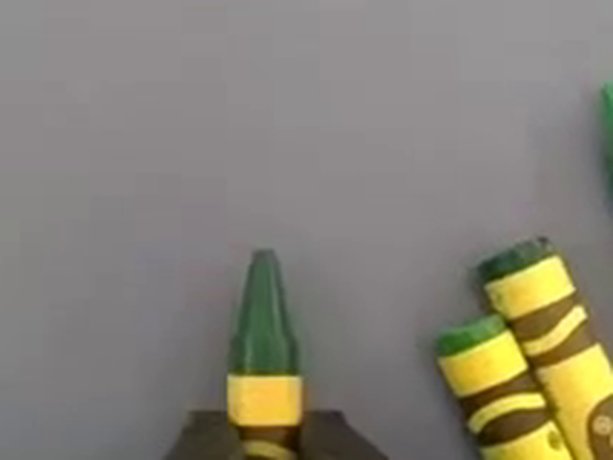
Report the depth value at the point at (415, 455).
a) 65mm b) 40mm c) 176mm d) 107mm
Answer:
d
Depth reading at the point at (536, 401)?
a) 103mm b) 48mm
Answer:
a
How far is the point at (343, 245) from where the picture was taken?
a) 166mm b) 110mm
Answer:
b
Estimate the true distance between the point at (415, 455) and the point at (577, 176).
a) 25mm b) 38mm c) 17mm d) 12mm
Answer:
b
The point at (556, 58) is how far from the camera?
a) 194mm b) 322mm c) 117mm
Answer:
c
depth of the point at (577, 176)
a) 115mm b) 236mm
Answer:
a
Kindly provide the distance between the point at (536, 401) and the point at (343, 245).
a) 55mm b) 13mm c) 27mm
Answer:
c
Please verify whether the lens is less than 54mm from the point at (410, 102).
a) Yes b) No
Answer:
b
